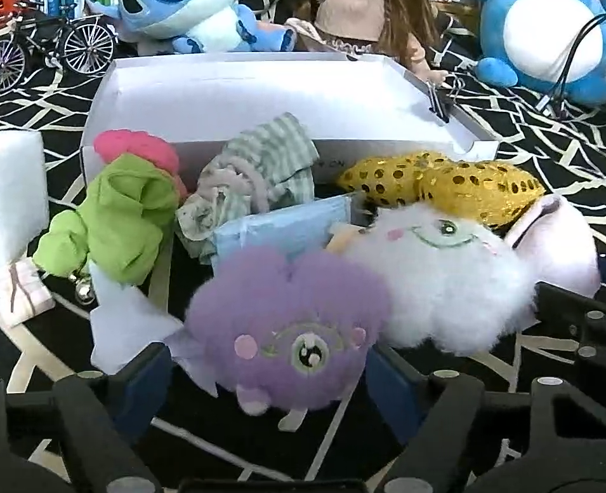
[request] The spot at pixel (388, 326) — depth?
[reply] 20.7 centimetres
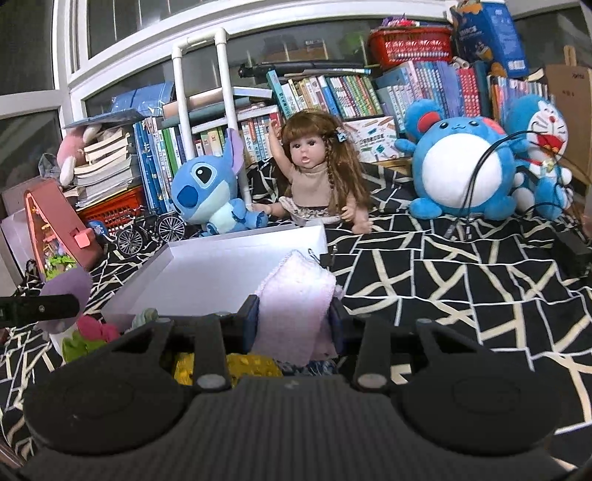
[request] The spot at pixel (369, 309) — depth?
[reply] 29.0 centimetres
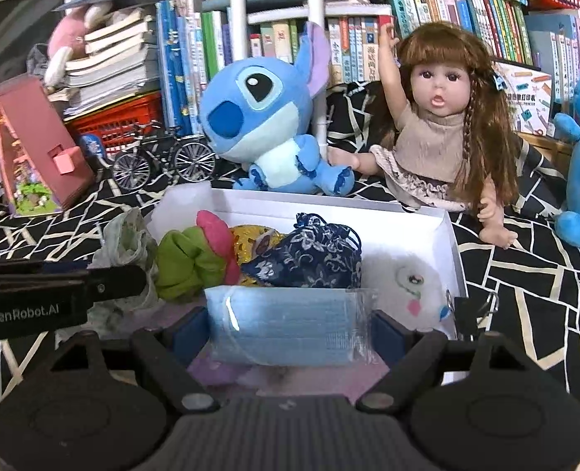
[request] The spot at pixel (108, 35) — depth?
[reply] 39.4 centimetres
